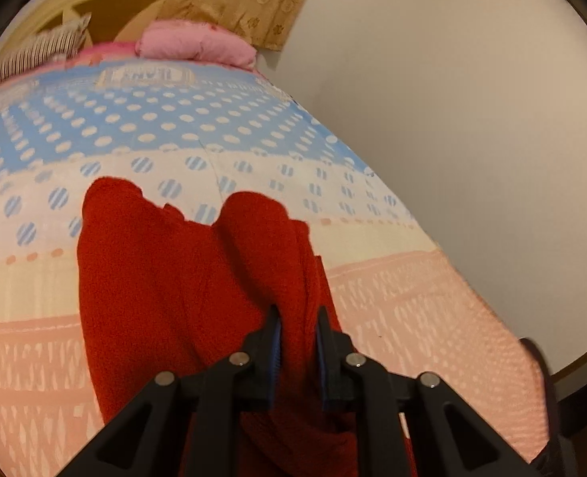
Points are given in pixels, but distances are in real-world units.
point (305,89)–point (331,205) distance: 171.4 centimeters
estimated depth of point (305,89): 166.6 centimeters
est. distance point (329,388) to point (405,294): 27.5 centimeters
